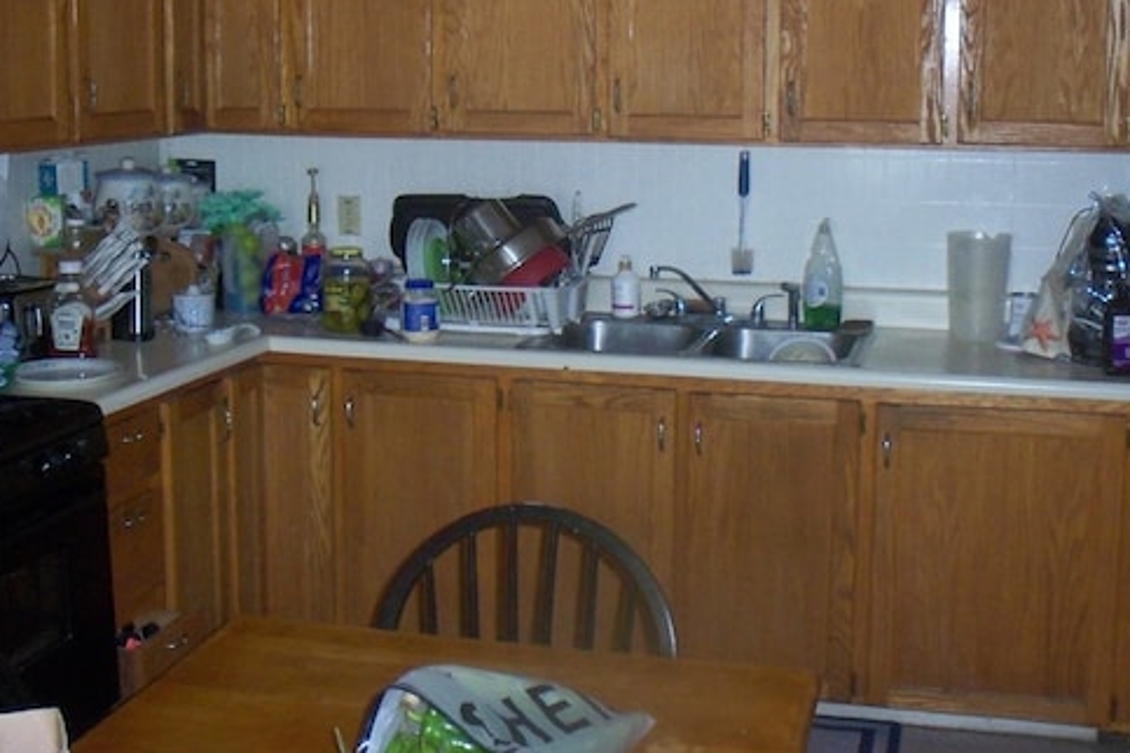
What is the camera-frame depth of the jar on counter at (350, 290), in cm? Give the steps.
Edge pixels: (348, 246), (346, 333)
True size across the view ≈ 22.7 cm
Apparent size = √((348 − 346)² + (333 − 246)²) = 87 px
Focal length ≈ 1540 px
Depth = focal length × true size / apparent size = 1540 × 22.7 / 87 = 401.8 cm
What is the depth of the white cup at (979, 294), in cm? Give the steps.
Edge pixels: (978, 230), (978, 343)
True size across the view ≈ 28.7 cm
Apparent size = 343 − 230 = 113 px
Depth = focal length × true size / apparent size = 1540 × 28.7 / 113 = 391.1 cm
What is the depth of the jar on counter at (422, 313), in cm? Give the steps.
Edge pixels: (420, 278), (419, 340)
True size across the view ≈ 15.3 cm
Apparent size = √((420 − 419)² + (340 − 278)²) = 62 px
Depth = focal length × true size / apparent size = 1540 × 15.3 / 62 = 380.0 cm
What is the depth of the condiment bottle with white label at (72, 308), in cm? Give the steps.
Edge pixels: (67, 259), (74, 357)
True size across the view ≈ 22.2 cm
Apparent size = √((74 − 67)² + (357 − 259)²) = 98 px
Depth = focal length × true size / apparent size = 1540 × 22.2 / 98 = 348.9 cm
